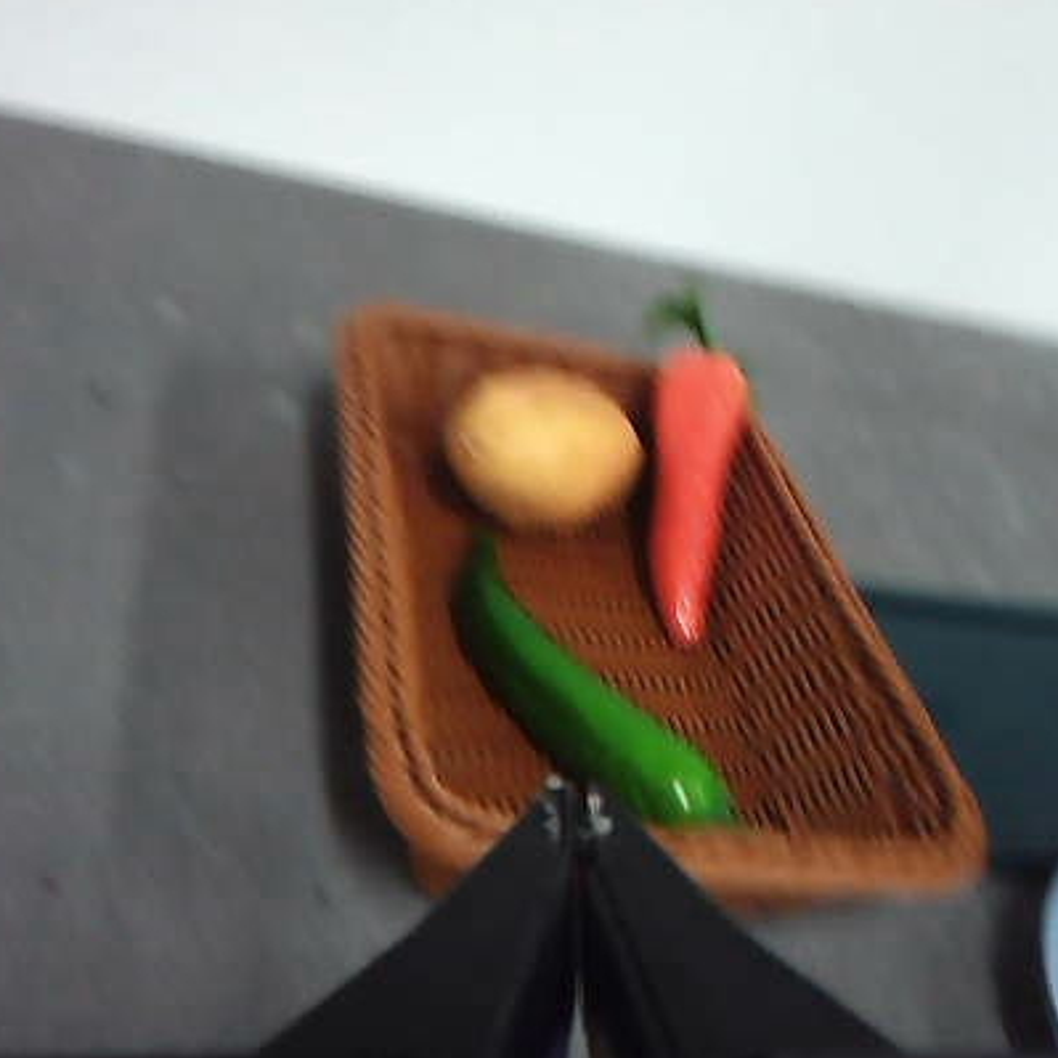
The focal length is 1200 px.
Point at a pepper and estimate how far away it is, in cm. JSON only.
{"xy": [579, 701], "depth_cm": 39.7}
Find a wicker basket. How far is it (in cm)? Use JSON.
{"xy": [404, 738], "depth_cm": 32.4}
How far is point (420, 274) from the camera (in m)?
0.688
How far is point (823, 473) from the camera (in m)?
0.659
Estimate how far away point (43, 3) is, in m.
0.648
